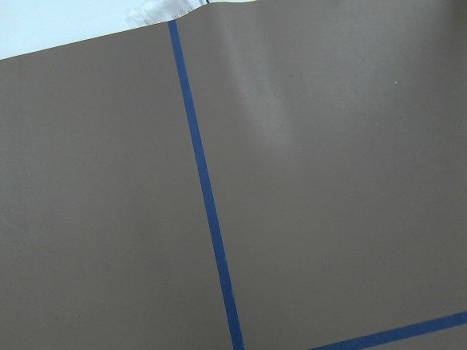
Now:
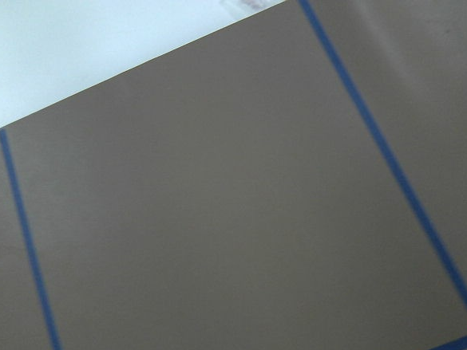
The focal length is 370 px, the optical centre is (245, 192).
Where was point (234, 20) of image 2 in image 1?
[141, 25]
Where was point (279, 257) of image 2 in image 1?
[128, 256]
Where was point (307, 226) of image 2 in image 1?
[162, 229]
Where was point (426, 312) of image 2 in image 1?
[259, 328]
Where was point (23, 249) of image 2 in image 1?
out of view
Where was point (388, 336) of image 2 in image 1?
[217, 347]
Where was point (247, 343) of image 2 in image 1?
[77, 340]
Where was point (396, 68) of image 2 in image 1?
[276, 89]
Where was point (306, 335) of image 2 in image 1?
[138, 338]
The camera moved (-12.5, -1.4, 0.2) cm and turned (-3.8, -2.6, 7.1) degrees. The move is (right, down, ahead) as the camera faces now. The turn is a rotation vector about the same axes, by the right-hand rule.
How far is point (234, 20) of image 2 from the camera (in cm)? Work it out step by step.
In image 1: (141, 25)
Lens distortion: small
With the camera's turn undone = (141, 25) rotated by (3.8, 2.6, -7.1) degrees = (134, 11)
Disparity in x = 134 - 234 = -100 px
Pixels from centre = 134 - 245 = -111 px
Depth = (focal length · move right - pixels from centre · move ahead) / disparity = (370 · (-12.5) - (-111) · 0.2) / (-100) = (-4625 - (-22.2)) / (-100) = -4602.8 / (-100) = 46.0 cm
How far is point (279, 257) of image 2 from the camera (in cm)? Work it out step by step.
In image 1: (128, 256)
Lens distortion: small
With the camera's turn undone = (128, 256) rotated by (3.8, 2.6, -7.1) degrees = (154, 243)
Disparity in x = 154 - 279 = -125 px
Pixels from centre = 154 - 245 = -91 px
Depth = (focal length · move right - pixels from centre · move ahead) / disparity = (370 · (-12.5) - (-91) · 0.2) / (-125) = (-4625 - (-18.2)) / (-125) = -4606.8 / (-125) = 36.9 cm
